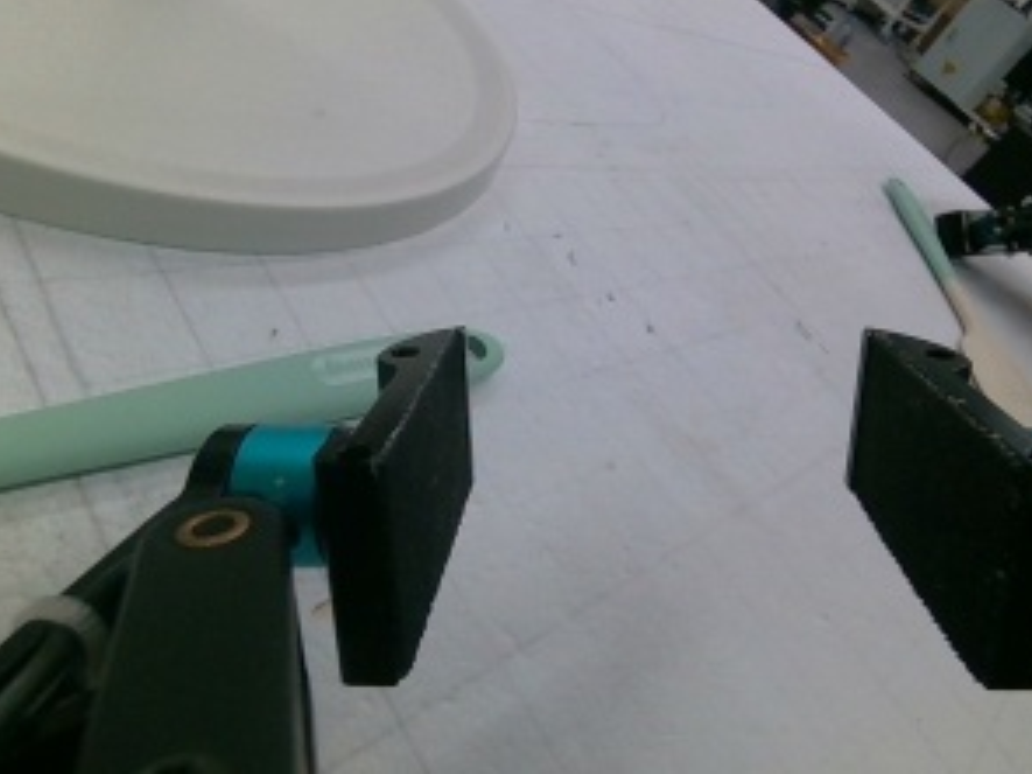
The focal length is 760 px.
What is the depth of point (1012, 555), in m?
0.07
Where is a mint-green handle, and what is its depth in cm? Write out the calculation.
Pixel: (141, 425)
Endpoints: (122, 394), (135, 459)
Size in the image = √((135 − 122)² + (459 − 394)²) = 66 px
Real size ≈ 1.1 cm
Depth = focal length × real size / size in the image = 760 × 1.1 / 66 = 12.7 cm
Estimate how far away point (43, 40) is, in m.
0.15
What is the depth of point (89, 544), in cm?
10.7
